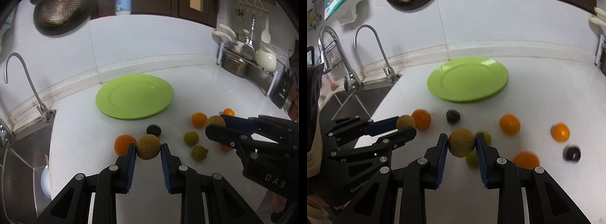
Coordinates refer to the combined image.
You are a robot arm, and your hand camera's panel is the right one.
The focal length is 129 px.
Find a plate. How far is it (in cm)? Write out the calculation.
Location: (468, 80)
Edges: (426, 82), (508, 76)
Span in the image = sqrt((508 - 426)**2 + (82 - 76)**2) = 82 px
Actual span ~ 21.5 cm
Depth = focal length * actual span / span in the image = 129 * 21.5 / 82 = 33.8 cm
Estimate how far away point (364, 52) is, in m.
0.475
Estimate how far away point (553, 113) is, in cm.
21.8
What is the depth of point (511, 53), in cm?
41.9
